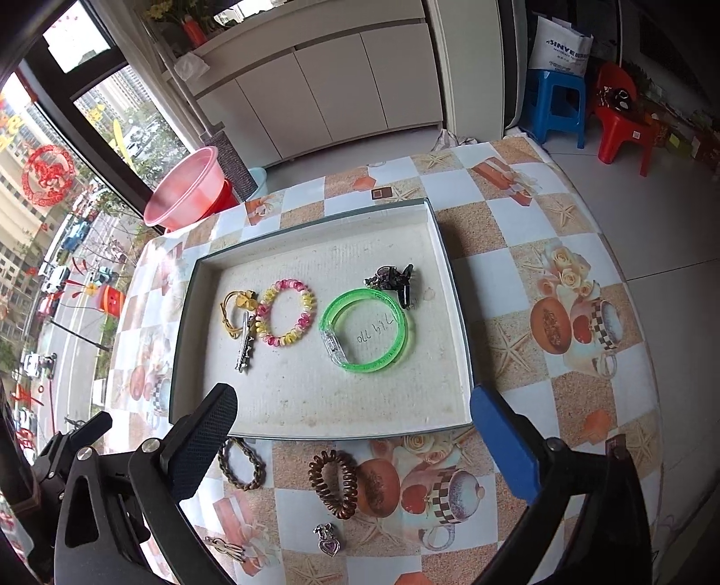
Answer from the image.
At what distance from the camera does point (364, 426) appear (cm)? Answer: 21.4 centimetres
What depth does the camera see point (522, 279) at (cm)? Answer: 22.6 centimetres
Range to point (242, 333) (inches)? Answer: 10.7 inches
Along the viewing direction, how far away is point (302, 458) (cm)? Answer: 21.7 centimetres
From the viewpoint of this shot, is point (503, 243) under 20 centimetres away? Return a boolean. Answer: false
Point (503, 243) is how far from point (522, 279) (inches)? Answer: 1.7 inches
